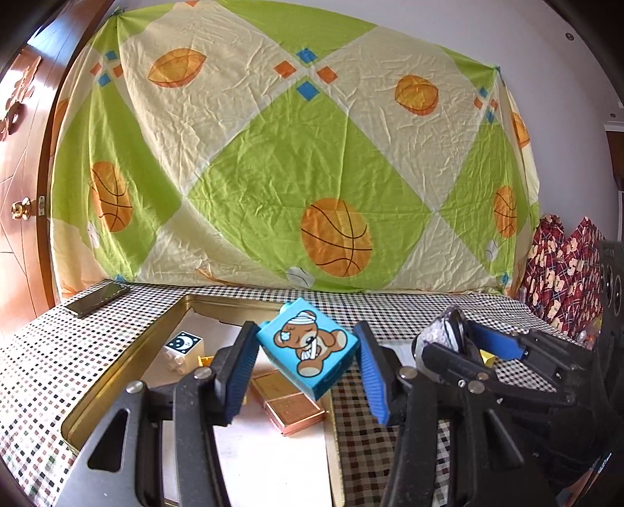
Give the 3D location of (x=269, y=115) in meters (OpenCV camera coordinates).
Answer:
(-0.069, -0.291, 0.390)

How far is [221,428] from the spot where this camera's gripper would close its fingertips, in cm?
13.0

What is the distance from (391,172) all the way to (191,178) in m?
0.407

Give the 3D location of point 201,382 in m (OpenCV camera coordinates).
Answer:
(-0.036, 0.040, 0.070)

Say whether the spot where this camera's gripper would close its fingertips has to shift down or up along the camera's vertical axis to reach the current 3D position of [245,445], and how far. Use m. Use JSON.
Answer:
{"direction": "down", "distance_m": 0.110}

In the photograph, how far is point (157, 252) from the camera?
437 mm

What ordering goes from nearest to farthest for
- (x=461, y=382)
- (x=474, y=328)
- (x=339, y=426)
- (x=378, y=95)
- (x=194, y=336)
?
(x=461, y=382) → (x=474, y=328) → (x=339, y=426) → (x=194, y=336) → (x=378, y=95)

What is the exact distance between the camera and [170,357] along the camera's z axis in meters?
0.211

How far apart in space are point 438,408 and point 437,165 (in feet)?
1.829

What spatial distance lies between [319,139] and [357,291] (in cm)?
33.2

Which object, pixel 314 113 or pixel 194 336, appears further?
pixel 314 113

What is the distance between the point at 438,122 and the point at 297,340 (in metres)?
0.603

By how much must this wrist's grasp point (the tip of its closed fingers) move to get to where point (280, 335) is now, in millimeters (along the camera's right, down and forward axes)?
(-11, -3, -25)

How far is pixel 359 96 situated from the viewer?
1.318 feet

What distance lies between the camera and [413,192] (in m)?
0.469

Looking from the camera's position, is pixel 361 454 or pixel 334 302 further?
pixel 334 302

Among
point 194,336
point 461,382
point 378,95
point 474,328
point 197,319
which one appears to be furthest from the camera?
point 378,95

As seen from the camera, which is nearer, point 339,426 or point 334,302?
point 339,426

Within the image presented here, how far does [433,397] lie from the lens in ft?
0.199

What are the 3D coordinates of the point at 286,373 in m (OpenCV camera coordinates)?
(-0.008, 0.048, 0.099)

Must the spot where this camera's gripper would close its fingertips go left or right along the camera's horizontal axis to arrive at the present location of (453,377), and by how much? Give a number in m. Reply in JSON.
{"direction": "right", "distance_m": 0.086}

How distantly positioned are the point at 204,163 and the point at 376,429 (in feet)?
1.598

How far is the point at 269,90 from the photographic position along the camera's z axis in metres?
0.376

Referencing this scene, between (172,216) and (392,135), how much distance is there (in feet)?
1.625

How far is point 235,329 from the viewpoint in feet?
1.076

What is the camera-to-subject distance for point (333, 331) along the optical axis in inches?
4.12

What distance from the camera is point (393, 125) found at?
0.427 m
